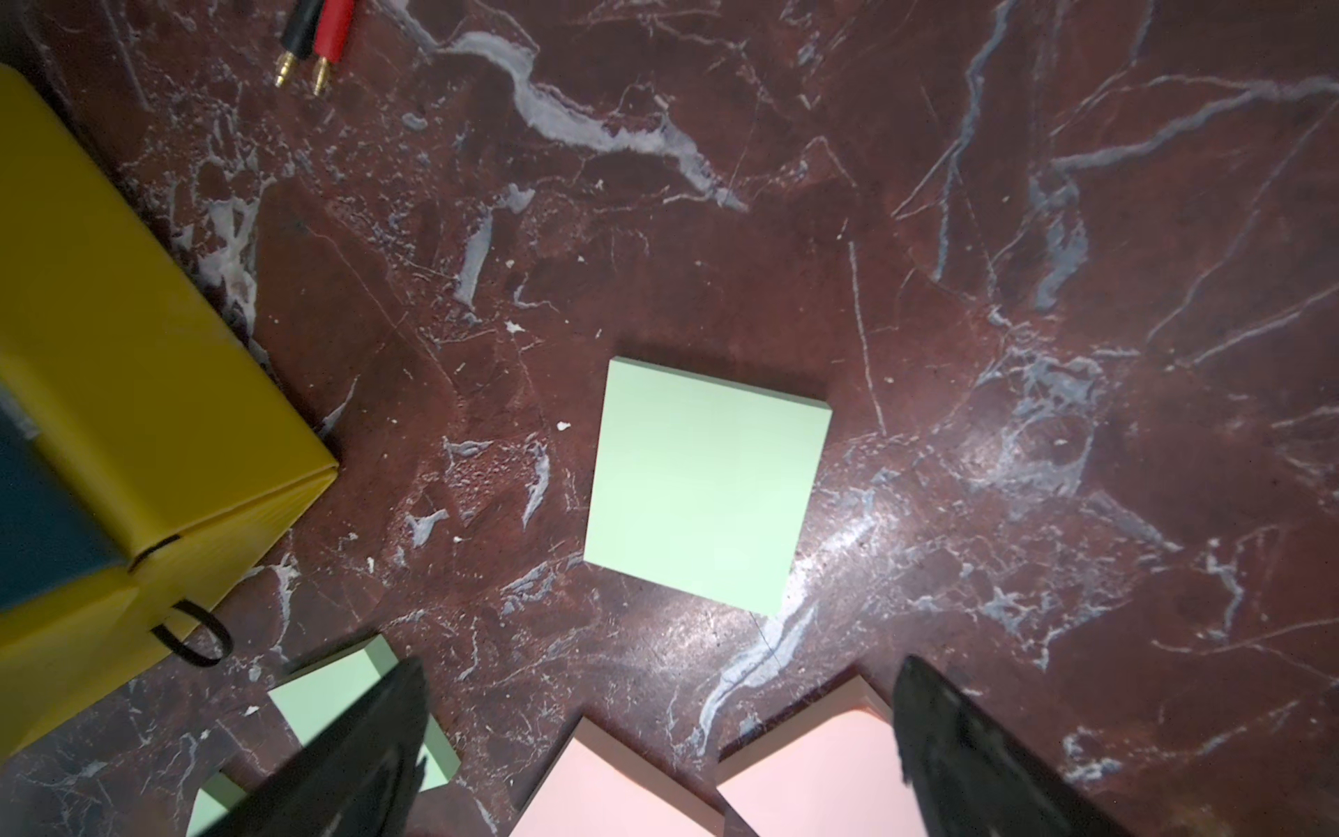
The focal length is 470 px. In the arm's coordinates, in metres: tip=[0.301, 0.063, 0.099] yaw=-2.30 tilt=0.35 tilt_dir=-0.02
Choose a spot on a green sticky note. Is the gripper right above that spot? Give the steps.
Green sticky note: at (708, 451)
Going straight down, the gripper lands at: (712, 514)
Offset right in the image ≈ -0.002 m
Offset up in the image ≈ 0.023 m
Image right, in the arm's axes = (cos(yaw), sin(yaw)) = (cos(-2.30), sin(-2.30)) = (-0.666, -0.746)
Image up, in the arm's axes = (-sin(yaw), cos(yaw)) = (0.746, -0.666)
Move = offset right · image right + offset up · image up = -0.002 · (-0.666, -0.746) + 0.023 · (0.746, -0.666) = (0.018, -0.014) m
New position = tip + move = (0.301, 0.063) + (0.018, -0.014) = (0.319, 0.049) m
Length of the move = √(0.018² + (-0.014)²) = 0.023 m
Lined up (within 0.02 m)? 0.023 ≥ 0.02, so no
